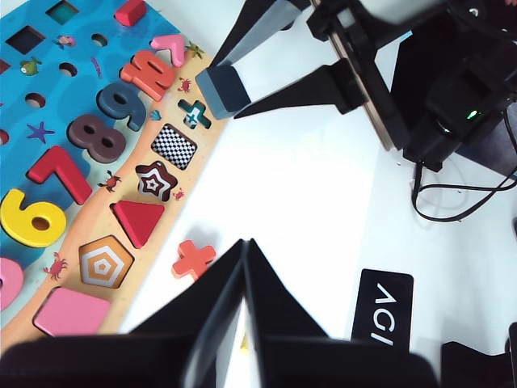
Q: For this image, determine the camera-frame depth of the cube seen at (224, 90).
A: 21 cm.
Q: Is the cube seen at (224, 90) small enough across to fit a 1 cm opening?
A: No.
